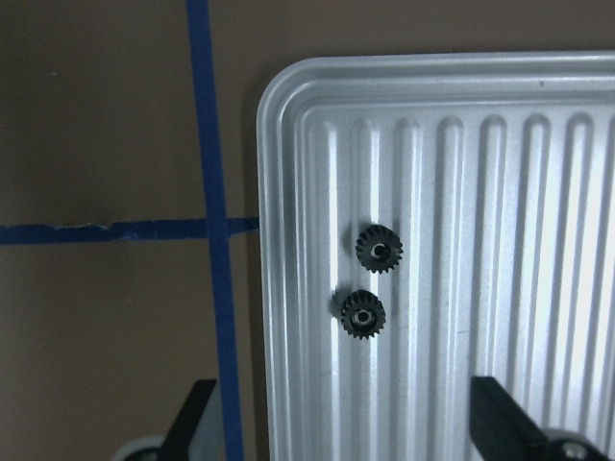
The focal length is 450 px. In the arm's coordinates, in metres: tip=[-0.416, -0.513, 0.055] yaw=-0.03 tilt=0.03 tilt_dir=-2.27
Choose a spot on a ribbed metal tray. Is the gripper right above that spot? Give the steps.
Ribbed metal tray: pixel (288, 192)
Spot straight below the gripper: (335, 325)
Offset right in the image ≈ -0.021 m
Offset up in the image ≈ 0.068 m
Image right, in the arm's axes = (cos(yaw), sin(yaw)) = (cos(-0.03), sin(-0.03)) = (1.000, -0.030)
Image up, in the arm's axes = (-sin(yaw), cos(yaw)) = (0.030, 1.000)
Move = offset right × image right + offset up × image up = -0.021 × (1.000, -0.030) + 0.068 × (0.030, 1.000) = (-0.019, 0.069) m
New position = tip + move = (-0.416, -0.513) + (-0.019, 0.069) = (-0.435, -0.444) m
Length of the move = √((-0.019)² + 0.069²) = 0.072 m
Lined up (within 0.02 m)? 0.072 ≥ 0.02, so no
